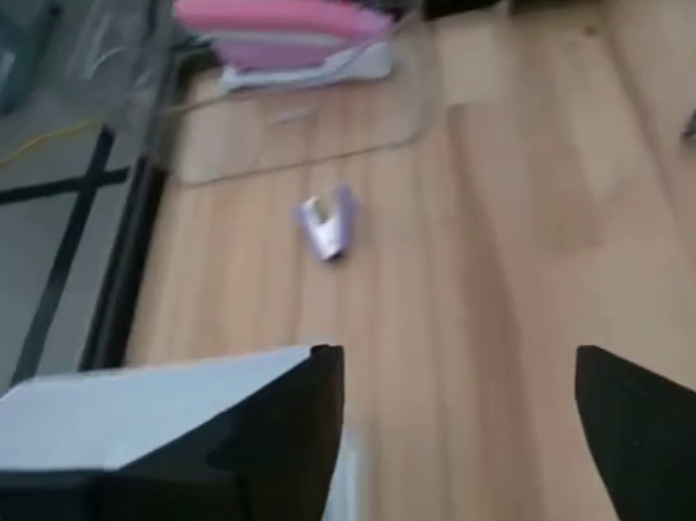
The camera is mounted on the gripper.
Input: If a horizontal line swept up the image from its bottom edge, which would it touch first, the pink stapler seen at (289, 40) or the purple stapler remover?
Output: the purple stapler remover
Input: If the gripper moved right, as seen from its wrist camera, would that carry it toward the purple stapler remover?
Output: no
